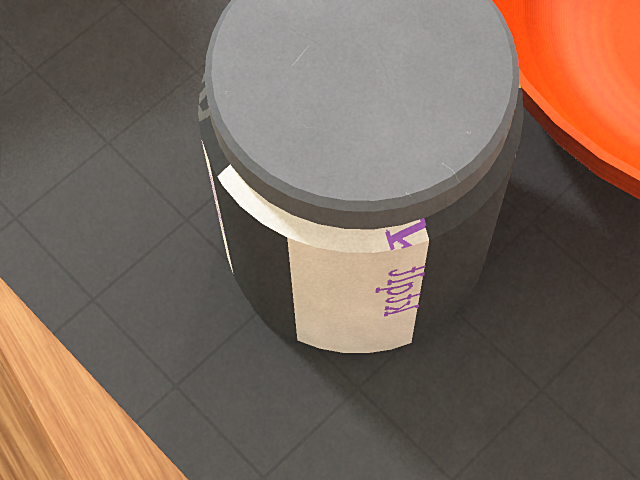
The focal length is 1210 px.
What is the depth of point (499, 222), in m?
0.417
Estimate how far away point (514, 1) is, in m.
0.428
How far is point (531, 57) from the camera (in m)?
0.421
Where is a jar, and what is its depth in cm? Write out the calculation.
Pixel: (359, 159)
Endpoints: (210, 176), (509, 176)
Size in the image = 509 - 210 = 299 px
Real size ~ 8.1 cm
Distance from the camera = focal length * real size / size in the image = 1210 * 8.1 / 299 = 32.8 cm
